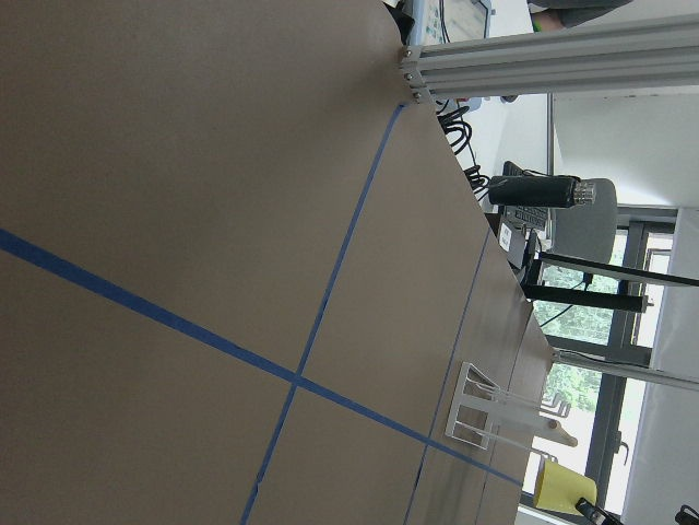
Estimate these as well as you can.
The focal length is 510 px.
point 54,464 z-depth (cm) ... 31.5
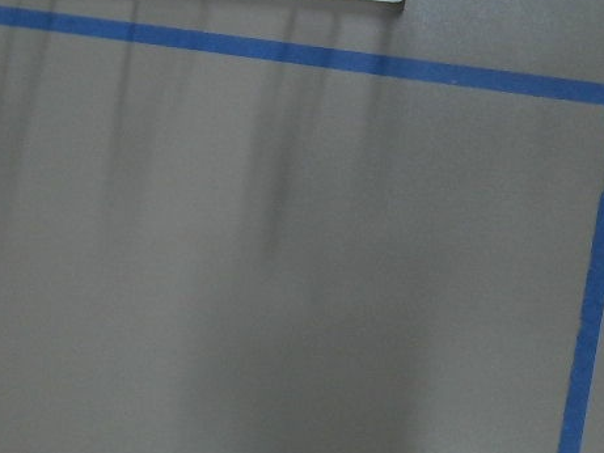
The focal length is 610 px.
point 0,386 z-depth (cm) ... 32.8
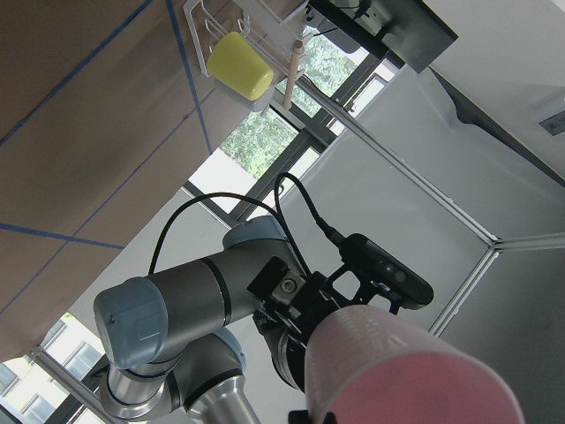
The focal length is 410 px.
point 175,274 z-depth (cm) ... 43.1
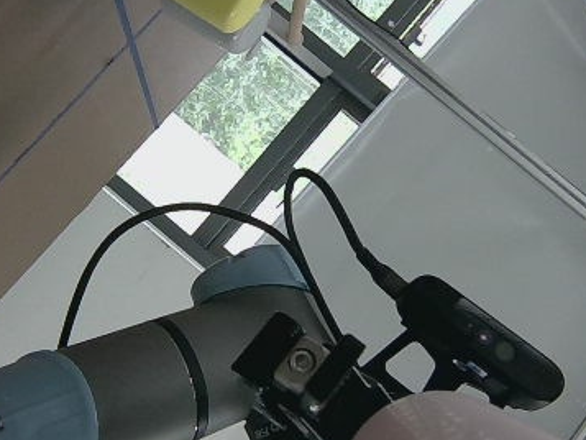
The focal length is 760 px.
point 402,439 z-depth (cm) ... 19.8
